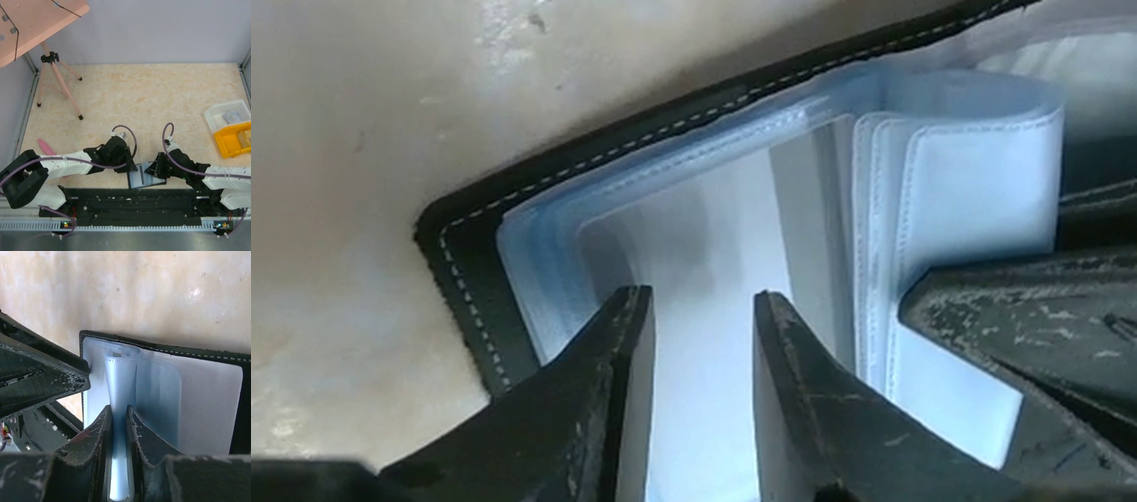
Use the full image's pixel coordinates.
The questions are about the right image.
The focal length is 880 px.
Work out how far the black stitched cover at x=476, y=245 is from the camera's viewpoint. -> 13.5 cm
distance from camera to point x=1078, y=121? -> 16.2 cm
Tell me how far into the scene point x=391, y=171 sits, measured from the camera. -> 12.6 cm
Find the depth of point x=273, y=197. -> 11.8 cm
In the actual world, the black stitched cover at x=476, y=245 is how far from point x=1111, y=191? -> 11.5 cm
